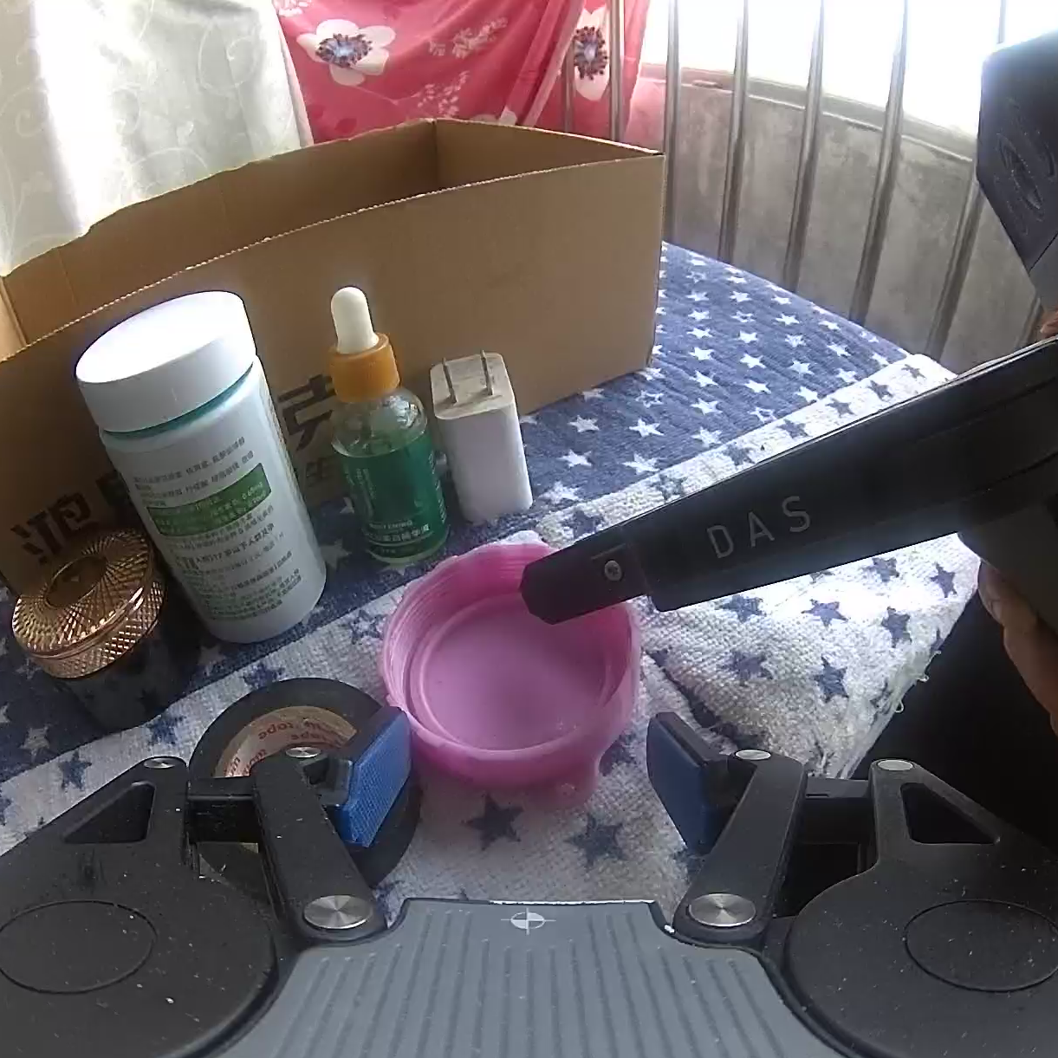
[request] Which object has the greater depth, the white charger plug or the gold-lidded dark jar?
[reply] the white charger plug
[request] Tell me the width of the white charger plug in the real world.
[reply] 2.8 centimeters
[request] Which one's nearer, the pink cap or the open cardboard box?
[reply] the pink cap
[request] Give me the depth of the green dropper bottle at x=382, y=443.
[reply] 19.7 centimeters
[request] Camera distance of the black tape roll?
[reply] 17.2 centimeters
[request] Range to the white pill bottle at x=200, y=469?
[reply] 15.6 centimeters
